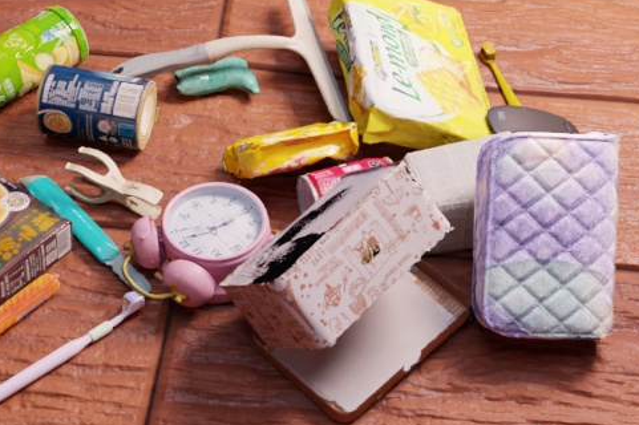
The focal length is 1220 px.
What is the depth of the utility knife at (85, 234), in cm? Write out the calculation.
Opposite edges: (28, 176), (149, 293)
True size across the line of sight ≈ 16.6 cm
Apparent size = √((149 - 28)² + (293 - 176)²) = 168 px
Depth = focal length × true size / apparent size = 1220 × 16.6 / 168 = 120.5 cm
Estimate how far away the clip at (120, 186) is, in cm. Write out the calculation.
Opposite edges: (67, 162), (154, 218)
True size across the line of sight ≈ 10.4 cm
Apparent size = √((154 - 67)² + (218 - 162)²) = 103 px
Depth = focal length × true size / apparent size = 1220 × 10.4 / 103 = 123.2 cm
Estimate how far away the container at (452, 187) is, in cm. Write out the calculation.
Opposite edges: (447, 144), (447, 252)
True size across the line of sight ≈ 10.9 cm
Apparent size = 252 - 144 = 108 px
Depth = focal length × true size / apparent size = 1220 × 10.9 / 108 = 123.1 cm
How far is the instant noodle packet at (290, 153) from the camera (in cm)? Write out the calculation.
Opposite edges: (223, 164), (358, 136)
True size across the line of sight ≈ 14.1 cm
Apparent size = √((358 - 223)² + (164 - 136)²) = 138 px
Depth = focal length × true size / apparent size = 1220 × 14.1 / 138 = 124.7 cm
